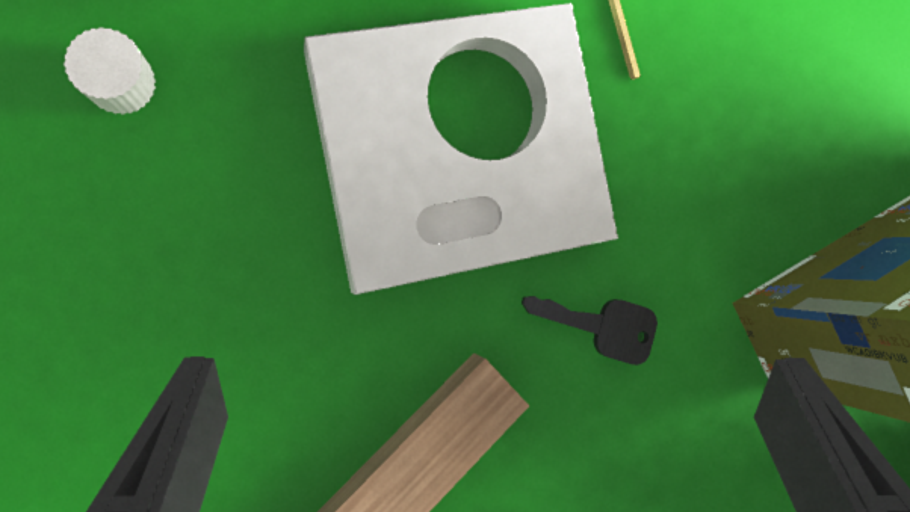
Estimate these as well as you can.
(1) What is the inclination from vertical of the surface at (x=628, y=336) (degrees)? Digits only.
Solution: 90
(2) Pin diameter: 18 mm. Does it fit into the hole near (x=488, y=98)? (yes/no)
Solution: Yes.
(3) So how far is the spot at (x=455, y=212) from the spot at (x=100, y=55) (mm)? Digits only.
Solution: 104
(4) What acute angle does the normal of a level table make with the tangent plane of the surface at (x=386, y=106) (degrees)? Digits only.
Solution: 90
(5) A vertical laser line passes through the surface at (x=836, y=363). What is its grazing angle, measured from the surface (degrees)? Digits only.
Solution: 0
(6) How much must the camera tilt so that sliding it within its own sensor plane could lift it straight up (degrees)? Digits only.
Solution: 76
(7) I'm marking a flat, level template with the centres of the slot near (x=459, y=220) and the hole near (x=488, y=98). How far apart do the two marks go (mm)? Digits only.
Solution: 37
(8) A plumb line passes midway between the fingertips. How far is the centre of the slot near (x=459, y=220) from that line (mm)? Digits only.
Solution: 37
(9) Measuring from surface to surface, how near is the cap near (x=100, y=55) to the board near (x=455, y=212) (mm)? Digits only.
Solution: 43
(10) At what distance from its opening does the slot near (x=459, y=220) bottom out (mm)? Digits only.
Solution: 3
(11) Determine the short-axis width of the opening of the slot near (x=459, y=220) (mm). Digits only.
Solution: 12
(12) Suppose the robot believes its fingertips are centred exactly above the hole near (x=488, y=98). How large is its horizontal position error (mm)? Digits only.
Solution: 74
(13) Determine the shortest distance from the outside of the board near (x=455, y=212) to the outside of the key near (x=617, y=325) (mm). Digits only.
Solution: 13
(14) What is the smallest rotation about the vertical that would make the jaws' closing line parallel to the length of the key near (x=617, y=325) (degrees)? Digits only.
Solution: 17
